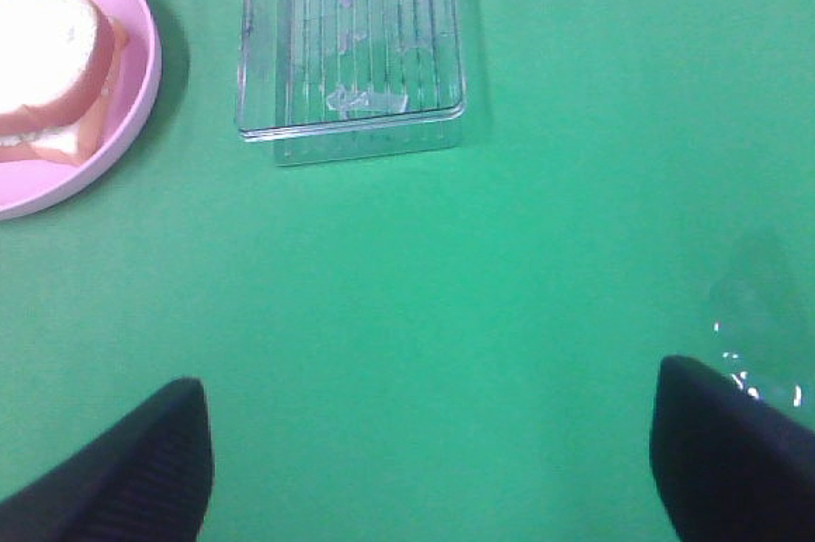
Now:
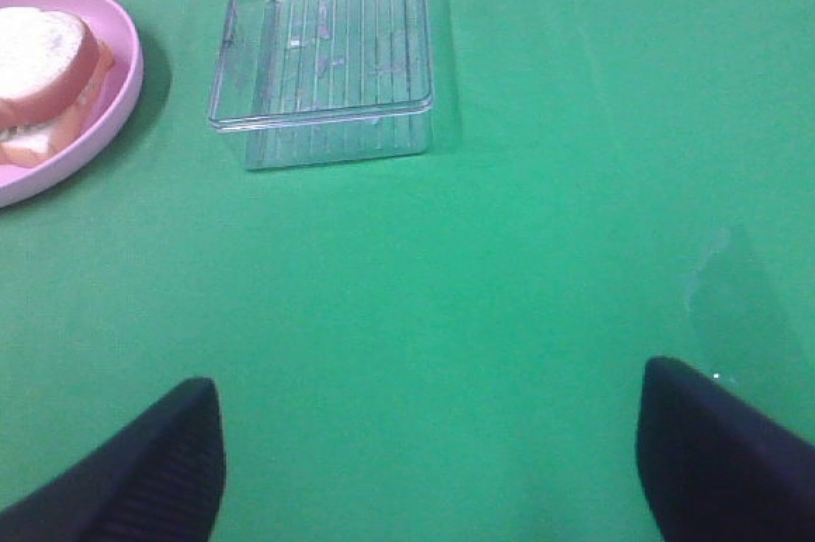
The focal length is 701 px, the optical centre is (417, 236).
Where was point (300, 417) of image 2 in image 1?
[345, 426]
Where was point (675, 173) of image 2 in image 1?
[707, 166]
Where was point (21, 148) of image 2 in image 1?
[50, 148]
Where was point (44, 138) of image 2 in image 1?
[71, 136]
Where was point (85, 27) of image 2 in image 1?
[96, 11]
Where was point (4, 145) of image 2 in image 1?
[33, 145]
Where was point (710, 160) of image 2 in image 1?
[743, 151]
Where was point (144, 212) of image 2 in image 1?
[179, 212]
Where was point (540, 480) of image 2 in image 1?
[568, 488]
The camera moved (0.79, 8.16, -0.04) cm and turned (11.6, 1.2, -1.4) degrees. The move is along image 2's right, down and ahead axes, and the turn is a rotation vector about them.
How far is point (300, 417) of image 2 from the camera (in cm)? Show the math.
Match in image 1: (345, 426)
Lens distortion: small
With the camera's turn undone = (345, 426) rotated by (-11.6, -1.2, 1.4) degrees = (317, 588)
Parallax in y = 588 - 417 = 171 px
Pixels from centre = 588 - 236 = 352 px
Depth = (focal length × move down - pixels from centre × move ahead) / parallax = (701 × 8.16 - 352 × (-0.04)) / 171 = (5720.16 - (-14.08)) / 171 = 5734.24 / 171 = 33.5 cm
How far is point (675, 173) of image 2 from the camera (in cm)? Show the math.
Match in image 1: (707, 166)
Lens distortion: small
With the camera's turn undone = (707, 166) rotated by (-11.6, -1.2, 1.4) degrees = (690, 315)
Parallax in y = 315 - 173 = 142 px
Pixels from centre = 315 - 236 = 79 px
Depth = (focal length × move down - pixels from centre × move ahead) / parallax = (701 × 8.16 - 79 × (-0.04)) / 142 = (5720.16 - (-3.16)) / 142 = 5723.32 / 142 = 40.3 cm
